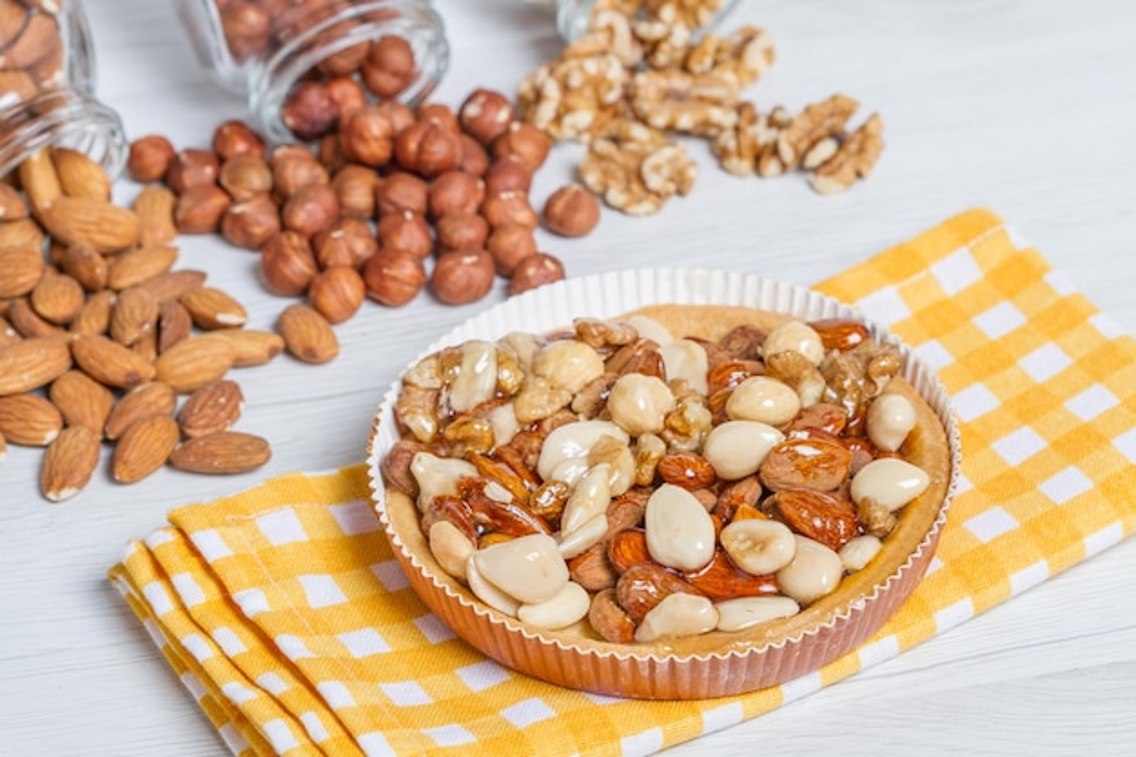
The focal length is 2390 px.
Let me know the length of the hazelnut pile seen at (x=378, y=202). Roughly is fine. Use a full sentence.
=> End to end, the hazelnut pile seen at (x=378, y=202) spans about 13 cm.
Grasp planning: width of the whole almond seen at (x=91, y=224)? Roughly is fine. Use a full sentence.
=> From the image, the width of the whole almond seen at (x=91, y=224) is estimated at 1 cm.
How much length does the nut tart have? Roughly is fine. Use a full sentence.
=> The length of the nut tart is about 12 cm.
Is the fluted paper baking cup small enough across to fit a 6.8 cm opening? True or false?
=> false
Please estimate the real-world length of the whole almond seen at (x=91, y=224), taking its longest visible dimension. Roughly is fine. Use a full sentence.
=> The maximum extent of the whole almond seen at (x=91, y=224) is roughly 3 cm.
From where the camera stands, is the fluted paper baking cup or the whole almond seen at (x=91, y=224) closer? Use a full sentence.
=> Looking at the fluted paper baking cup and the whole almond seen at (x=91, y=224), the camera sits closer to the fluted paper baking cup.
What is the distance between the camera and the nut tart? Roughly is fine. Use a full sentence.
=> From the viewpoint of this photo, the nut tart is 49 cm away.
